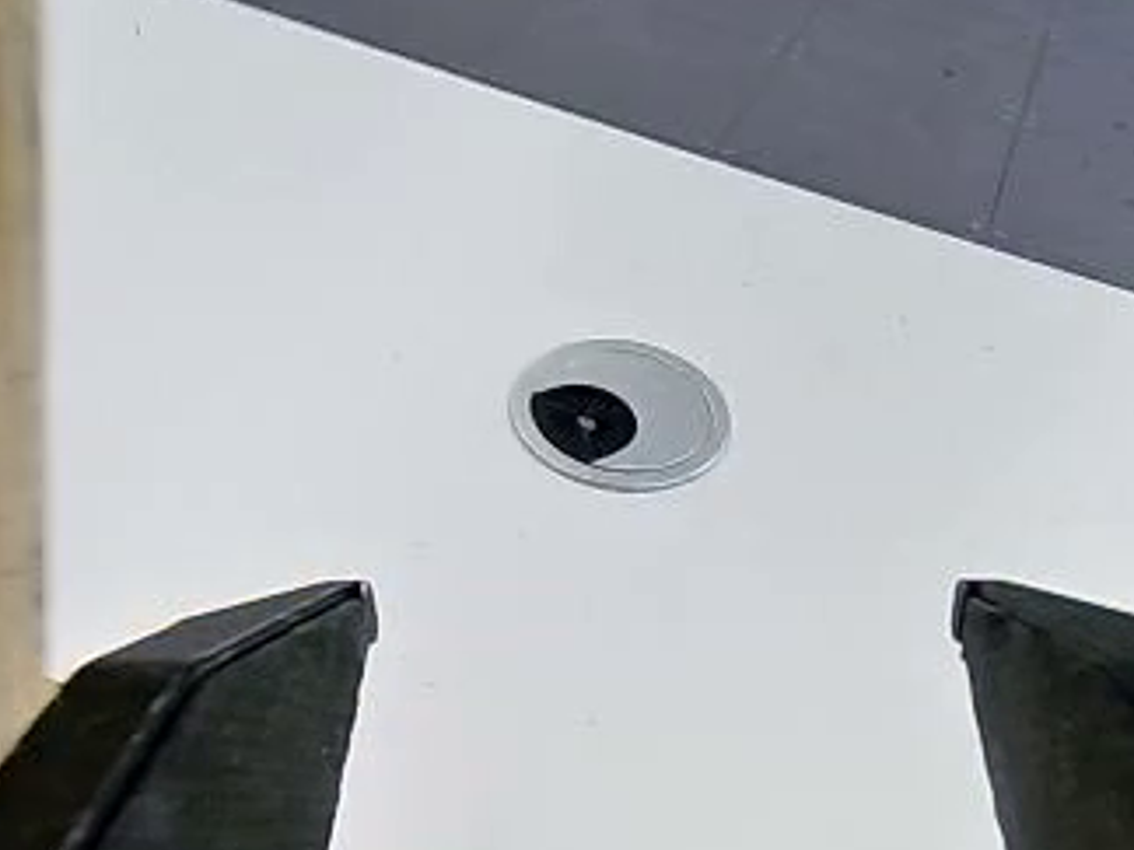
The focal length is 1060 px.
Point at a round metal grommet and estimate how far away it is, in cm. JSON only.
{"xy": [621, 414], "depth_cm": 28.4}
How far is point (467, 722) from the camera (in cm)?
21.7
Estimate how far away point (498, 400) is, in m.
0.28
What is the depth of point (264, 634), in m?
0.08
